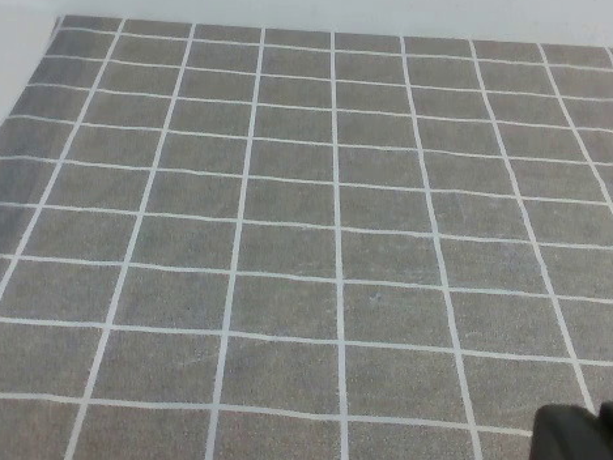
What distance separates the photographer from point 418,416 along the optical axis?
325 millimetres

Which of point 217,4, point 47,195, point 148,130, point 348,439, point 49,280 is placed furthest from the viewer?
point 217,4

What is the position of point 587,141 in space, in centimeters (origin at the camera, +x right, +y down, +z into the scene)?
(17.6, -5.5, 50.7)

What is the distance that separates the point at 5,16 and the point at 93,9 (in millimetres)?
62

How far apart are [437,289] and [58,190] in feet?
0.678

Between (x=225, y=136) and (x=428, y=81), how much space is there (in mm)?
159

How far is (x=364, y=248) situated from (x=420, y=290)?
39 millimetres

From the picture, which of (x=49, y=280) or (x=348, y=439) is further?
(x=49, y=280)

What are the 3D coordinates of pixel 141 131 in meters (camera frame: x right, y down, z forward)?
(-0.099, -0.059, 0.474)

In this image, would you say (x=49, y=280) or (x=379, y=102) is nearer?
(x=49, y=280)

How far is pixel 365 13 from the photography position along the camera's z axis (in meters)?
0.599

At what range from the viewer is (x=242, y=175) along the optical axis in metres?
0.448

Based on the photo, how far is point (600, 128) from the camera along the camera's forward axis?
0.522m

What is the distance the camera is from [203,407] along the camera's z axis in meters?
0.319

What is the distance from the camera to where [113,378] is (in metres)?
0.326

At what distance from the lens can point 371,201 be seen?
43.9 cm

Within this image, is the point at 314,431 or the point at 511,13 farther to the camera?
the point at 511,13

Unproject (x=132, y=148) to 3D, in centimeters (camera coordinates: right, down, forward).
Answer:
(-10.1, -4.8, 46.0)

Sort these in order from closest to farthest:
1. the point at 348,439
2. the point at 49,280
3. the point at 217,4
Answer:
the point at 348,439 < the point at 49,280 < the point at 217,4

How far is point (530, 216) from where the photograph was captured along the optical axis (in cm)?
44.1

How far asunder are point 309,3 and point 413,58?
3.46 inches

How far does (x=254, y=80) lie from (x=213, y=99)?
4.0 cm

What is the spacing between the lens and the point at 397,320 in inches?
14.49
